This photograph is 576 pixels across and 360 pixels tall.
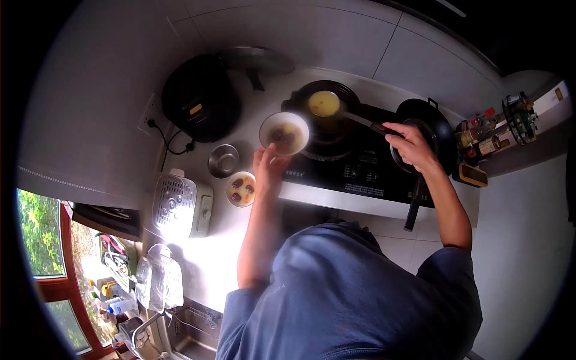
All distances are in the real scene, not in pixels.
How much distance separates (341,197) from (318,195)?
0.313 feet

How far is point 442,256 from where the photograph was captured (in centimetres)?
26.3

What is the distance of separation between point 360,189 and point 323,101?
0.365 meters

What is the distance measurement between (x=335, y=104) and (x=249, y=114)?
43.3 centimetres

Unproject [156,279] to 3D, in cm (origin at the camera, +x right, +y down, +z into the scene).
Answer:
(-71.3, 49.6, 59.0)

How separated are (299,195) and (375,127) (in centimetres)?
36.8

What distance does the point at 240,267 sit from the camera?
1.251 feet

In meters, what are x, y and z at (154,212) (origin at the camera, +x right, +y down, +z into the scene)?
(-0.601, 0.135, 0.568)

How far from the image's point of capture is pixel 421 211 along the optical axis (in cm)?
157.8

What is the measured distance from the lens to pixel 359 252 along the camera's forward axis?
316mm

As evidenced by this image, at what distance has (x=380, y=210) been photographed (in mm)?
771

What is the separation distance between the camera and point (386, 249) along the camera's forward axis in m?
1.496

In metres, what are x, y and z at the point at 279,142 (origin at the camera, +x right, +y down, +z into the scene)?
(-0.057, -0.095, 0.478)

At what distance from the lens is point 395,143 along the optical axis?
34.6 centimetres

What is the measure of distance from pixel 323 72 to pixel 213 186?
0.677 metres

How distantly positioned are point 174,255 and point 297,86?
0.956m

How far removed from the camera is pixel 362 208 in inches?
28.87

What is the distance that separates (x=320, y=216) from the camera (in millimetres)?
1434
